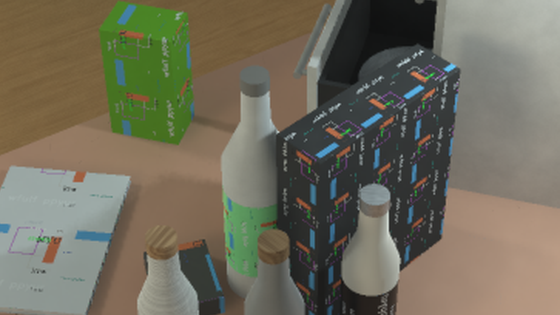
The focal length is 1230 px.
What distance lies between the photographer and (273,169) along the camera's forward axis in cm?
129.3

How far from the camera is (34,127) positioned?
9.230ft

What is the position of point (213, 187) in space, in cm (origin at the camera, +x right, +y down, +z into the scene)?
(-8.3, 3.8, 155.6)

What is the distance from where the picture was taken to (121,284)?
56.68 inches

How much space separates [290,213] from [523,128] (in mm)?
337

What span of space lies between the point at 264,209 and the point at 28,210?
0.349 metres

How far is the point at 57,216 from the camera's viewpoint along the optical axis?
4.947 feet

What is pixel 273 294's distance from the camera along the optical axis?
47.12 inches

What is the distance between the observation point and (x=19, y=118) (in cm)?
283.7

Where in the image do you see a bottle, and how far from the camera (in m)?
(369,283), 1.259 m

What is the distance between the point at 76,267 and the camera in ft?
4.747

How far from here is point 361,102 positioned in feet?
4.158

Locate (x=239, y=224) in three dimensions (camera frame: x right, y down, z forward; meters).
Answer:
(-0.043, 0.072, 1.342)
